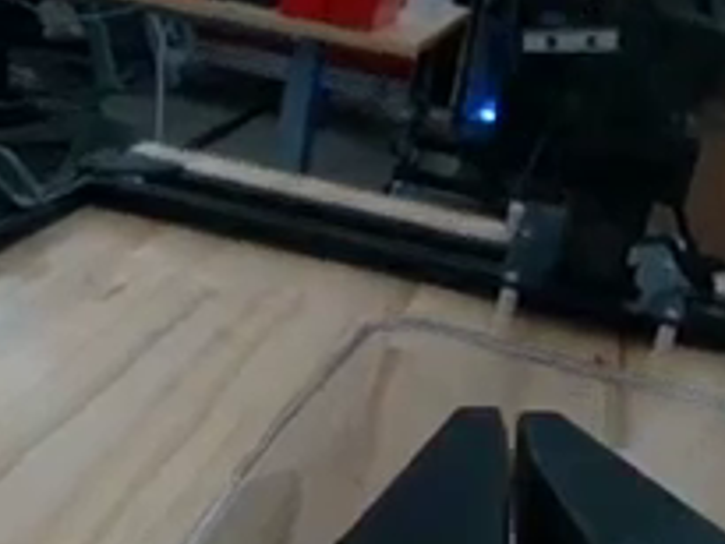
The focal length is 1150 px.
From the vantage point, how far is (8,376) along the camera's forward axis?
0.578 metres

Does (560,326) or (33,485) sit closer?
(33,485)

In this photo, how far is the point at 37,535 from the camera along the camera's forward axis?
0.459 meters

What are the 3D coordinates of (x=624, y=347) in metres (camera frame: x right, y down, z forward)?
(0.170, 0.049, 0.737)

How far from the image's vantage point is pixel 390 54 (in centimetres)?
220.5

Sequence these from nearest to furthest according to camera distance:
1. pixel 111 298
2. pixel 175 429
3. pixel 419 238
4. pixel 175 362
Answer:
pixel 175 429, pixel 175 362, pixel 111 298, pixel 419 238

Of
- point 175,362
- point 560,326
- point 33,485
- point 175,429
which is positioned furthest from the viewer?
point 560,326

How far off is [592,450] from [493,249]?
0.743 m

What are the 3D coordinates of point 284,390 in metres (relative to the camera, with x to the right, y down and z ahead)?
(-0.041, 0.063, 0.614)

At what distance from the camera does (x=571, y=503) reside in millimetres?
84

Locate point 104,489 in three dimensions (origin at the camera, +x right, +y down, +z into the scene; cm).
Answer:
(-11.0, 9.4, 49.9)

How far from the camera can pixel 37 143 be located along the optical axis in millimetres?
3512

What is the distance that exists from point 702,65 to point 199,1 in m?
1.811

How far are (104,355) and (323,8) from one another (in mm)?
1729

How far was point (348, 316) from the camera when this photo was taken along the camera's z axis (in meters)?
0.725

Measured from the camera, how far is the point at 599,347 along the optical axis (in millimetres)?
731

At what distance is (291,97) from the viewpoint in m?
2.624

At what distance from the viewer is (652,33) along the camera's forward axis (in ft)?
1.833

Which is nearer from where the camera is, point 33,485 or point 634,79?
point 33,485

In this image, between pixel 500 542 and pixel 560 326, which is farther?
pixel 560 326

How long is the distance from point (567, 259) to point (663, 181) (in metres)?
0.081

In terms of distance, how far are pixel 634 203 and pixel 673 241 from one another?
0.151 ft

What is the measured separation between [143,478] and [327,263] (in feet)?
1.056
